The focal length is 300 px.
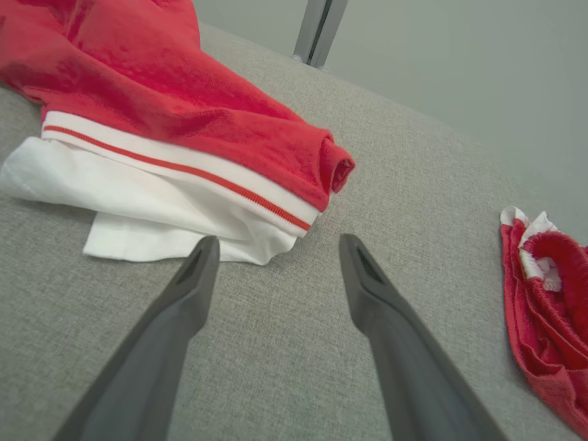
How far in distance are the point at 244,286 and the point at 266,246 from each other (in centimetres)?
2.4

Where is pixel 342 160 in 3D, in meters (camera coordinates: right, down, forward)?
(0.023, -0.028, 0.145)

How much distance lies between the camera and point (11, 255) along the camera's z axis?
127 mm

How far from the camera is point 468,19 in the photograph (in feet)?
1.93

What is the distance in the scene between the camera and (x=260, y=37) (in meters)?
0.70

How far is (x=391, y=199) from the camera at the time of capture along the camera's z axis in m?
0.23

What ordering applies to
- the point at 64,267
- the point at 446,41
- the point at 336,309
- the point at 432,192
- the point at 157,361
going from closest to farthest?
1. the point at 157,361
2. the point at 64,267
3. the point at 336,309
4. the point at 432,192
5. the point at 446,41

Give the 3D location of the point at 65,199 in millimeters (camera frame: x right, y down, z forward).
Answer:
(-110, -10, 134)

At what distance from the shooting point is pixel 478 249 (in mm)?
232

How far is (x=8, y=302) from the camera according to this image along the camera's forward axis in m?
0.12

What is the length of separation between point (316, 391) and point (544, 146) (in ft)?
2.71

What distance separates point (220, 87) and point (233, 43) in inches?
8.16

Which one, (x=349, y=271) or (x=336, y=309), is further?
(x=336, y=309)

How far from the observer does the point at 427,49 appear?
639 mm

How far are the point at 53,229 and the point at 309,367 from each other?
14.3 cm

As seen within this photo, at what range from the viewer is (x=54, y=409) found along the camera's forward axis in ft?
0.35

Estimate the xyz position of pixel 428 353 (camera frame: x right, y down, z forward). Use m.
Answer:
(0.028, 0.027, 0.064)

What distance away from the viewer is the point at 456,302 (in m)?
0.20

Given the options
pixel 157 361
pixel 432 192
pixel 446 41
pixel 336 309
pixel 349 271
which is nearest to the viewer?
pixel 157 361

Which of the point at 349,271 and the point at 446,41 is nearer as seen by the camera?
the point at 349,271

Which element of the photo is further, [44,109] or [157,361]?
[44,109]

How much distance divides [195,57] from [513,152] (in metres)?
0.80

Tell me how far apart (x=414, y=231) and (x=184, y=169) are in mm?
162
